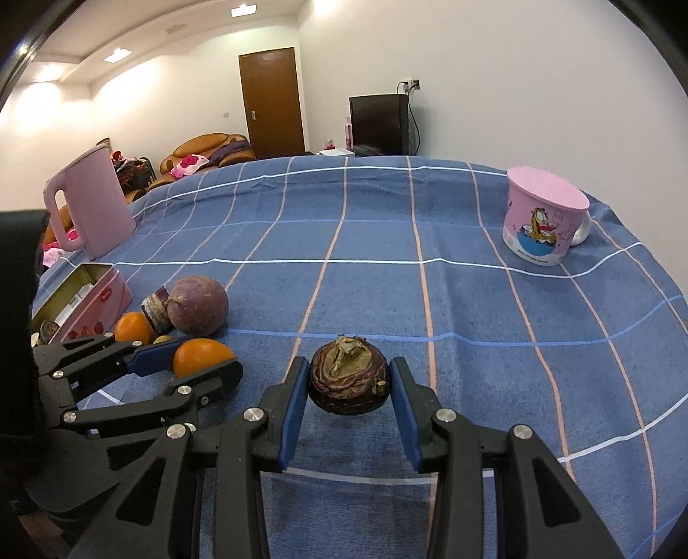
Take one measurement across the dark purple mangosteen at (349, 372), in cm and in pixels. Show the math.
Physical span: about 3.4 cm
Endpoints: (349, 336), (349, 415)
Span in the image = 415 - 336 = 79 px
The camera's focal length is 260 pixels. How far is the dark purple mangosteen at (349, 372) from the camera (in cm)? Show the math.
Distance = focal length * physical span / span in the image = 260 * 3.4 / 79 = 11.2 cm
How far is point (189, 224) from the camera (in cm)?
36.7
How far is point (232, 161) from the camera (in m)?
2.762
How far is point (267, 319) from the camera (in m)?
0.200
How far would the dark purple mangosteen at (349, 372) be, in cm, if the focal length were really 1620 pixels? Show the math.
Distance = focal length * physical span / span in the image = 1620 * 3.4 / 79 = 69.7 cm
